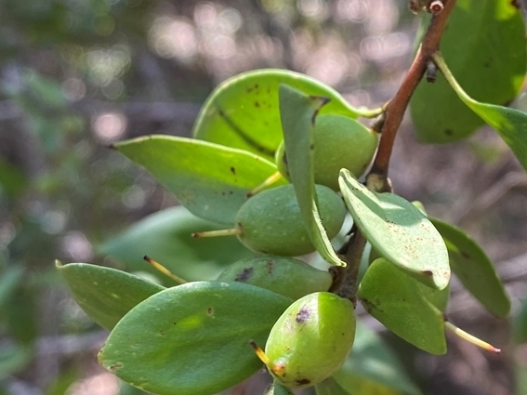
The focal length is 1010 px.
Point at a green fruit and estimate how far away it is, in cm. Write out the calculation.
Pixel: (278, 275)
Edges: (224, 269), (331, 282)
Apparent size = sqrt((331 - 224)^2 + (282 - 269)^2) = 108 px
Actual size: about 1.4 cm
Distance from the camera = focal length * actual size / apparent size = 1010 * 1.4 / 108 = 13.1 cm
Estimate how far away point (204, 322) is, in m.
0.13
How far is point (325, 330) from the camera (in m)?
0.12
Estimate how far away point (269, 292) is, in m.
0.13
